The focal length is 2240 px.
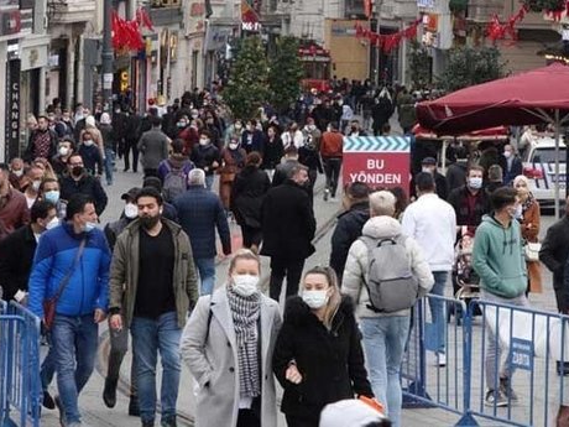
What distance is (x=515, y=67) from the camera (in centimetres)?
7863

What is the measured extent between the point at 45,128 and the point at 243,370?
24.8 metres

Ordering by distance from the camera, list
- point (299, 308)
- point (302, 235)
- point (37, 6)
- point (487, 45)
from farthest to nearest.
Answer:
point (487, 45) → point (37, 6) → point (302, 235) → point (299, 308)

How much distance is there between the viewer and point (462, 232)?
901 inches

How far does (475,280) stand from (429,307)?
5.58 m

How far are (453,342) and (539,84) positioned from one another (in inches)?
300

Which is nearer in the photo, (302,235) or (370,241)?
(370,241)

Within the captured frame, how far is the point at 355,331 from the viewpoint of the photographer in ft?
41.4

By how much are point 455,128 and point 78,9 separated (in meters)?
33.4

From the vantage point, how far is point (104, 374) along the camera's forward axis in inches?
715

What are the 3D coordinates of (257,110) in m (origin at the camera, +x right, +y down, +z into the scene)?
(-0.67, -2.58, 56.43)

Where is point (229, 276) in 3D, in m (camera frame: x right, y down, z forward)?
(-0.31, 0.36, 12.78)

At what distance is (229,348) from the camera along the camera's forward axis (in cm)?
1274

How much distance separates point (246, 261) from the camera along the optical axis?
12.7 meters

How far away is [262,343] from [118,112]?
38547mm

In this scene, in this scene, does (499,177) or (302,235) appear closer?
(302,235)

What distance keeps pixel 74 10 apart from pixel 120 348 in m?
41.6

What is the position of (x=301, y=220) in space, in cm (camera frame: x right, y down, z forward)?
(16, 7, 2164)

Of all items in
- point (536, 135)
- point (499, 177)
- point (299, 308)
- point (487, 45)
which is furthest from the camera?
point (487, 45)

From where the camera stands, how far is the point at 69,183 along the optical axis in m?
23.9

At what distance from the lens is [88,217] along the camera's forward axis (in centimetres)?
1500

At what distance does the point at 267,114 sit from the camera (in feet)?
196

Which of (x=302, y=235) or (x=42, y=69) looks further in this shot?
(x=42, y=69)
